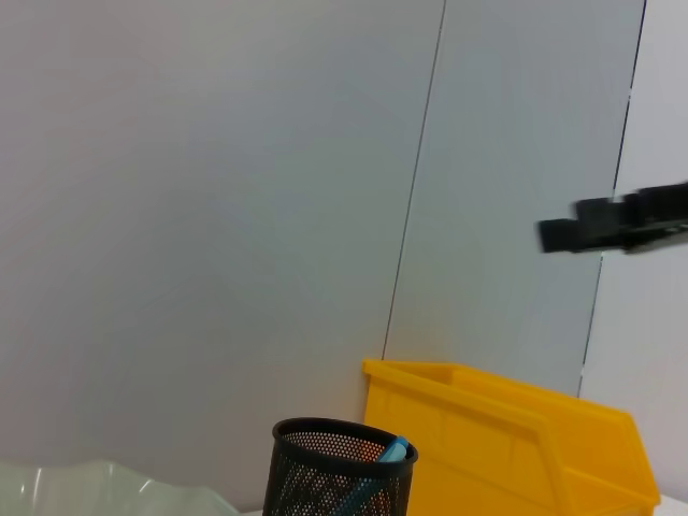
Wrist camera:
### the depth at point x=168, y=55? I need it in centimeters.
42.8 centimeters

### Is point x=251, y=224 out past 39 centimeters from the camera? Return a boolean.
True

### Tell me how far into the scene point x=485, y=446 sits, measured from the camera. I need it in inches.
19.3 inches

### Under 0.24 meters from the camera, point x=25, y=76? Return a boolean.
False

